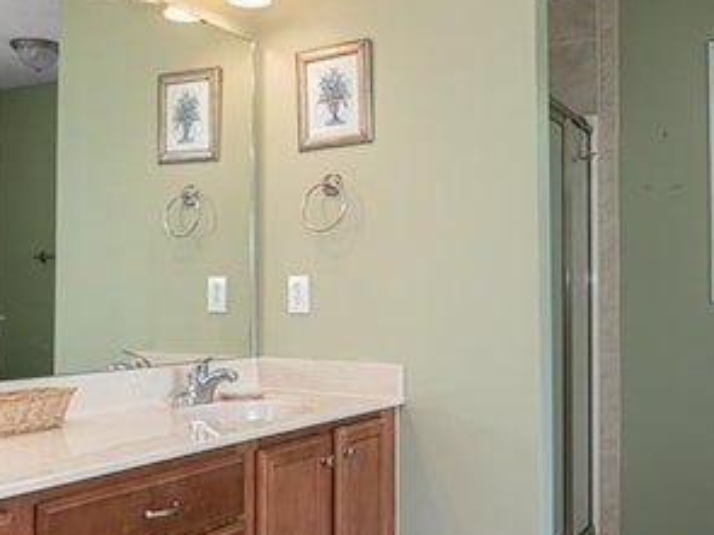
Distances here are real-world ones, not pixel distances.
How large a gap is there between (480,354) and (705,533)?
1613 mm

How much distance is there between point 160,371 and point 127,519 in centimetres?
91

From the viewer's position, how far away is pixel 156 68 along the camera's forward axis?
2438 mm

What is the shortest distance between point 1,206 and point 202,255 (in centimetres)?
71

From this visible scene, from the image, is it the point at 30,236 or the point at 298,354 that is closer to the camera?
the point at 30,236

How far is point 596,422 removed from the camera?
11.4ft

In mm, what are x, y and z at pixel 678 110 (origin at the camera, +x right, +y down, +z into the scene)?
(1335, -653, 3359)

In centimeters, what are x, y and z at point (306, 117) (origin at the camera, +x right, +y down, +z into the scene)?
(-17, -49, 264)

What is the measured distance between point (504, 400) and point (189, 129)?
1283 mm

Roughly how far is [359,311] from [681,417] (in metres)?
1.62

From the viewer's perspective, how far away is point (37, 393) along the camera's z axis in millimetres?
1878

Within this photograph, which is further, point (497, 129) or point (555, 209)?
point (555, 209)

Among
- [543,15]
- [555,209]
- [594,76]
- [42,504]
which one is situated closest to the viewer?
[42,504]

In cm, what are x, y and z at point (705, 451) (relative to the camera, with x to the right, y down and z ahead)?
(141, 75, 328)

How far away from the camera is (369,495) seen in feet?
7.64

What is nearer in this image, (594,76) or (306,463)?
(306,463)

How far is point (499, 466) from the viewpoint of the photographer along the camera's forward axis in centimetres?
233

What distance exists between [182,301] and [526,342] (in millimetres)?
1060

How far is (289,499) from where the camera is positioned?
78.2 inches

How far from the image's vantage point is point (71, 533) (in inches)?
56.0

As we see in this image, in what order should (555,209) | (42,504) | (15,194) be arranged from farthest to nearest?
(555,209) > (15,194) > (42,504)

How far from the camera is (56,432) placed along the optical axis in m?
1.87

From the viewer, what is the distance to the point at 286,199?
2680 mm
